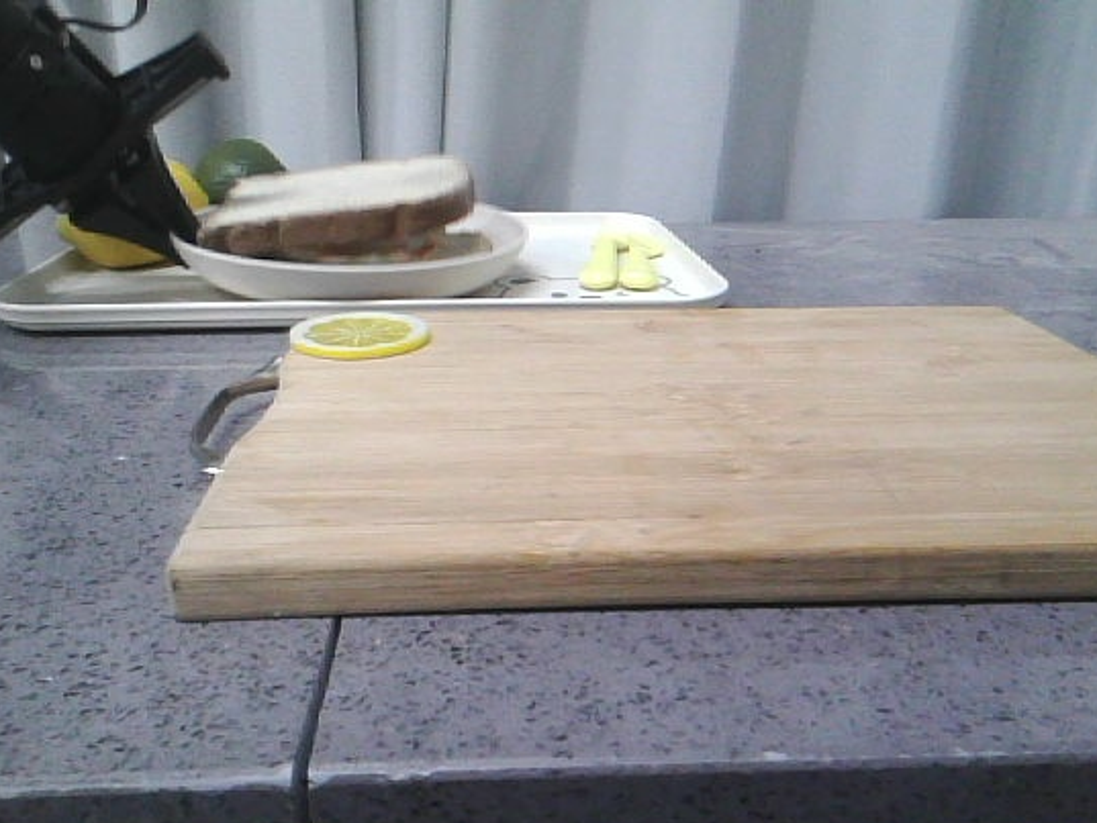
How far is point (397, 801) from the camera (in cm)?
20.8
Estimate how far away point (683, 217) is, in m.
0.811
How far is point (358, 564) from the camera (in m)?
0.251
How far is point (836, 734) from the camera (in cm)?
21.6
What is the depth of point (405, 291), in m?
0.494
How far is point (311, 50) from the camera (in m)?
0.731
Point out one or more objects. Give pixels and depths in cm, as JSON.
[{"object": "yellow plastic fork", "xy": [597, 274], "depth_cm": 56.3}]
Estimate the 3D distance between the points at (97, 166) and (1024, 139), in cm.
73.1
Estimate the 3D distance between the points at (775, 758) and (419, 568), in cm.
9.7
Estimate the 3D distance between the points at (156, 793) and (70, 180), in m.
0.380
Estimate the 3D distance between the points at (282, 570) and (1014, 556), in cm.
18.6
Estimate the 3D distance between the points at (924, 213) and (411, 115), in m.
0.417
